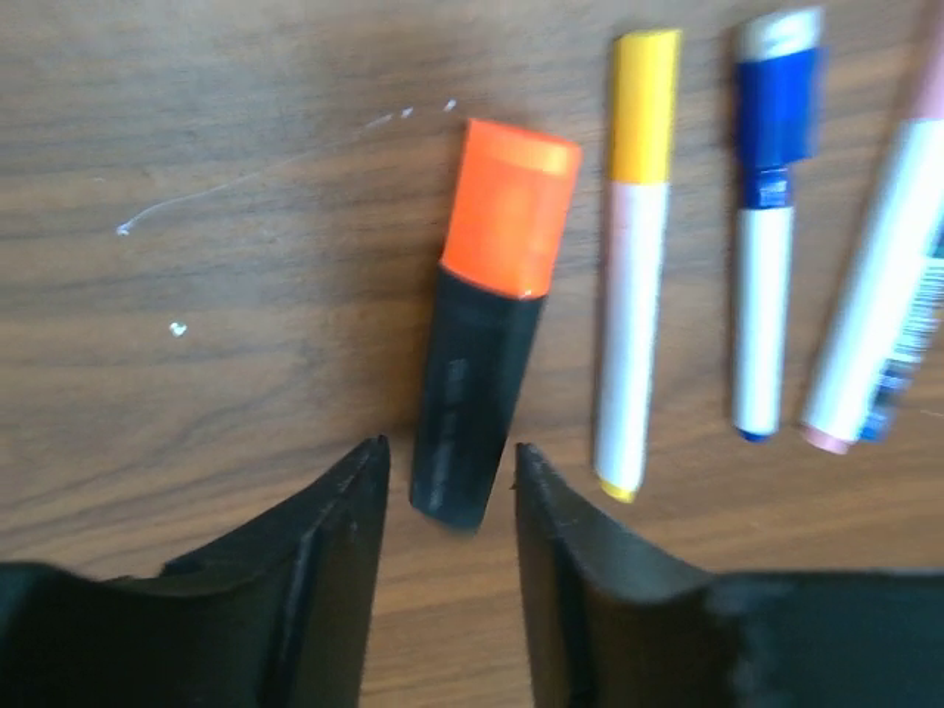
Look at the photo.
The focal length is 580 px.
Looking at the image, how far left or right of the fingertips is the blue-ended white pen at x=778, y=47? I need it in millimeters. Close to 69 millimeters to the right.
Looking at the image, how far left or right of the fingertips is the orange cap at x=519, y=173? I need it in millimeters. Close to 16 millimeters to the right.
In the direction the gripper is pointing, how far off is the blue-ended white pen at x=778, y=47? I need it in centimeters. Around 4.4 centimeters forward.
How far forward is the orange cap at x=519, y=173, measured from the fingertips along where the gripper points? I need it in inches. Around 0.8 inches forward.
